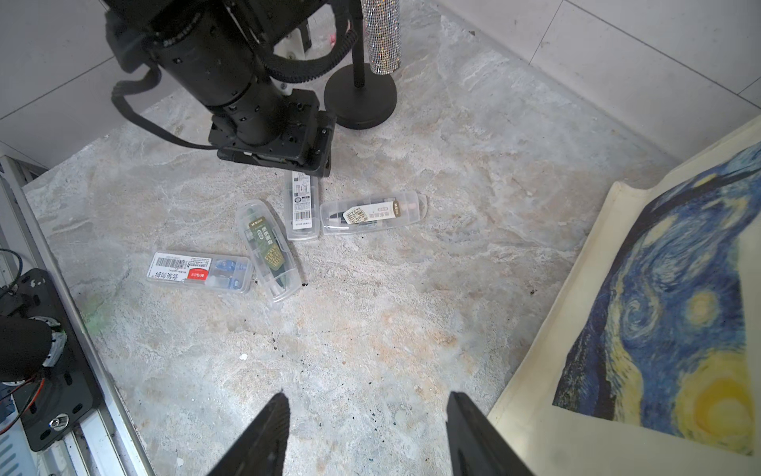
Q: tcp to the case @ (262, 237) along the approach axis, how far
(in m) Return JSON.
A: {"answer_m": 0.263}
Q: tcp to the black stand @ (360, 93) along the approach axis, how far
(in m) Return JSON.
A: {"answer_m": 0.411}
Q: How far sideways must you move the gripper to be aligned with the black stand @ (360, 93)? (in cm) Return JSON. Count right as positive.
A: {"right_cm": -1.7}
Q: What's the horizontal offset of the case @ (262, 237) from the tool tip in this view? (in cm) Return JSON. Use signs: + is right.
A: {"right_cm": -14.5}
